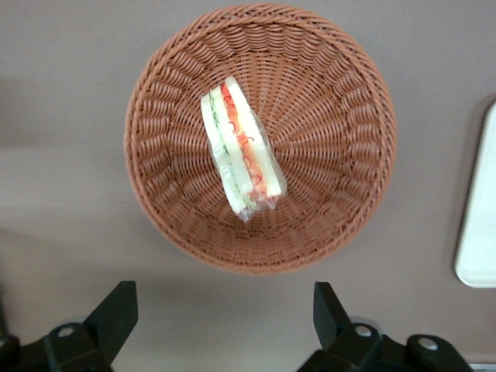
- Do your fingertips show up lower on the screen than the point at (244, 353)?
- no
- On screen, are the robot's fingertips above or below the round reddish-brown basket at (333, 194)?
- below
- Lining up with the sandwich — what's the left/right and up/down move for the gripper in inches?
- right by 0.2 inches, then up by 2.7 inches
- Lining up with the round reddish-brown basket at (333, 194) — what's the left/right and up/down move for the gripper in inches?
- right by 4.6 inches, then up by 0.4 inches
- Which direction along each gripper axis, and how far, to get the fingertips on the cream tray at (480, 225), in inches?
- right by 12.8 inches, then down by 1.4 inches, then forward by 9.2 inches
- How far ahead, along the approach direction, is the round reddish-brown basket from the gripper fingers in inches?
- approx. 8.5 inches
